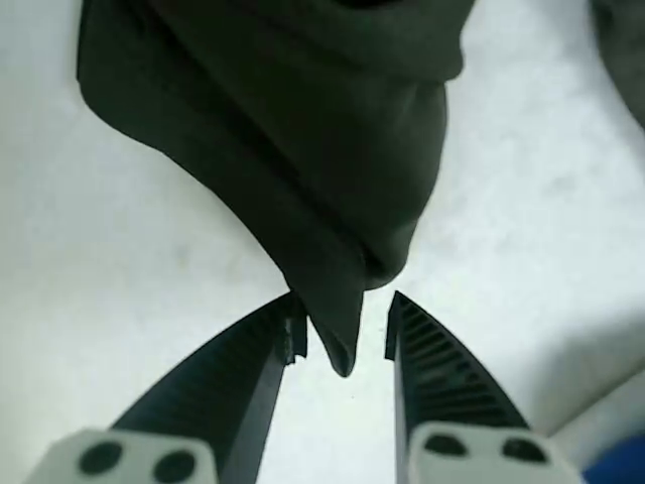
Question: What's the depth of point (x=529, y=142) in this frame?
Answer: 12 cm from the camera.

Question: Tell me if point (x=141, y=360) is nearer to the camera than 23 cm.
Answer: yep

Question: distance point (x=529, y=142) and point (x=583, y=56)
Answer: About 2 cm.

Question: how far apart point (x=141, y=360) and point (x=437, y=141)
Answer: Around 11 cm.

Question: What's the depth of point (x=583, y=56) in this frame?
Answer: Around 11 cm.

